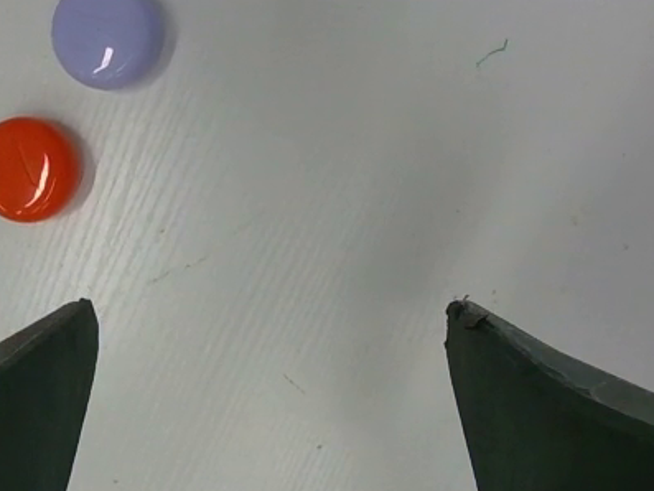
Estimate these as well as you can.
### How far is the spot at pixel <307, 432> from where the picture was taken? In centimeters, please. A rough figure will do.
31

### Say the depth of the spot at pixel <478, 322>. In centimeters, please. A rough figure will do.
13

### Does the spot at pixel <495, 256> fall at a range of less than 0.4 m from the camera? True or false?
True

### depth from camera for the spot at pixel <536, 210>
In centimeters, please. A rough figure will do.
30

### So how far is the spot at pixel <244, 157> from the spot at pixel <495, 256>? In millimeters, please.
124

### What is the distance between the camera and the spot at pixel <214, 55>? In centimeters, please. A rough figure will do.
29

